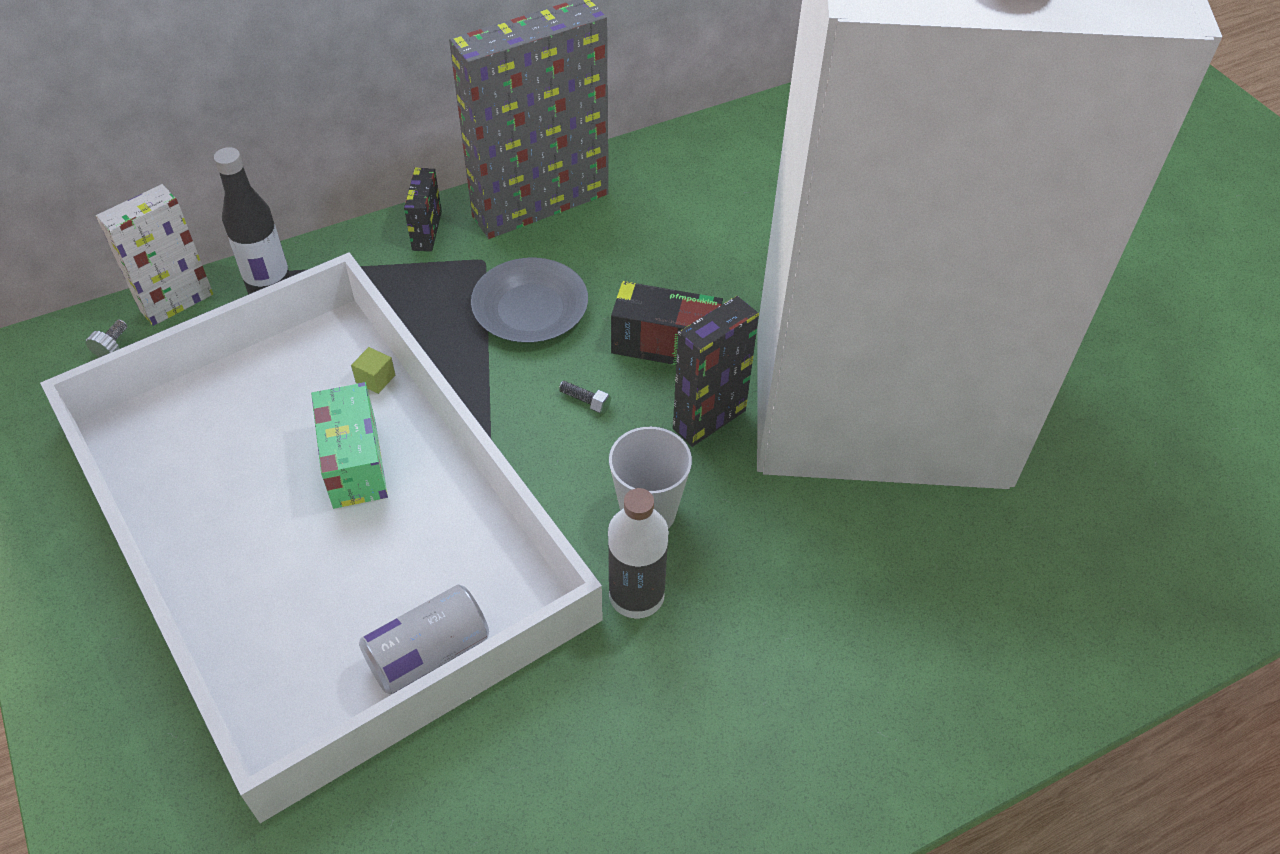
Work out which of the bolt at 106,340 and the can at 424,638 is closer to the camera. The can.
Work out which of point 1025,203 and point 178,593 is closer to the camera. Point 1025,203.
Work out which of point 695,520 and point 17,300 is closer to the camera. Point 695,520.
